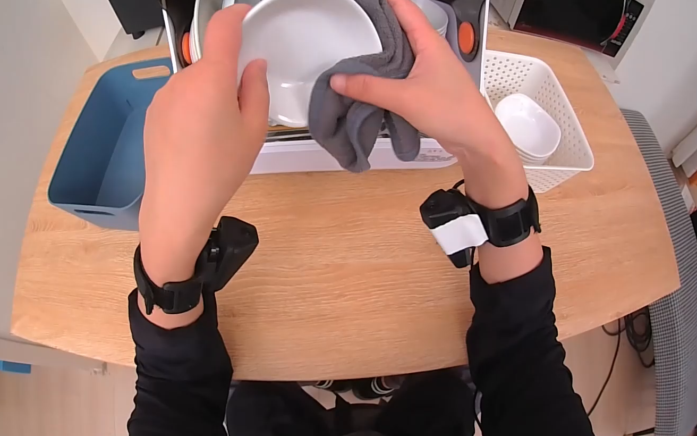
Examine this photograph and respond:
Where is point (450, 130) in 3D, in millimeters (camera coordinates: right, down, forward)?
(67, -56, 199)

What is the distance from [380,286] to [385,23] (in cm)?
27.2

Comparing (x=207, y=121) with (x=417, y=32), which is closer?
(x=207, y=121)

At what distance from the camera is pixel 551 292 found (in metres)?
0.265

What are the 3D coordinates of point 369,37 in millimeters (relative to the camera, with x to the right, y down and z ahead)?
(17, -119, 193)

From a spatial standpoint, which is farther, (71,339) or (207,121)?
(71,339)

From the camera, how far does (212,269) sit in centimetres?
22.8

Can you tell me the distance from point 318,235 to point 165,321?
0.699 feet

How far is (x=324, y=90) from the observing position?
217 mm

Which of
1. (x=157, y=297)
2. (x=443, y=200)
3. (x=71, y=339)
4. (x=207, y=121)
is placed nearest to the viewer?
(x=207, y=121)

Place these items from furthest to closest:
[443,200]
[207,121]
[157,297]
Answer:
1. [443,200]
2. [157,297]
3. [207,121]

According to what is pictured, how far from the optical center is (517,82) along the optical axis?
0.440 m

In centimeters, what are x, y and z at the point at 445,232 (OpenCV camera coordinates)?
(7.7, 1.2, 24.8)

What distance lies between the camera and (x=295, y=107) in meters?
0.231

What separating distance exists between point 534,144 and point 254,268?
402mm

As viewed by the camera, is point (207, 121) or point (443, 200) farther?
point (443, 200)

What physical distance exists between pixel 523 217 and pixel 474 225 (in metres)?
0.041

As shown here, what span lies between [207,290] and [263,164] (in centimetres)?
20.2

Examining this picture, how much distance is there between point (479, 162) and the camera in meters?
0.212

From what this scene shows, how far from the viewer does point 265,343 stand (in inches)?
13.07

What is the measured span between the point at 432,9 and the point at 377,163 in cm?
24.5

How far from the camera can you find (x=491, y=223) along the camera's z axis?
9.29 inches

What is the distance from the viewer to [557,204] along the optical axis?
16.11 inches
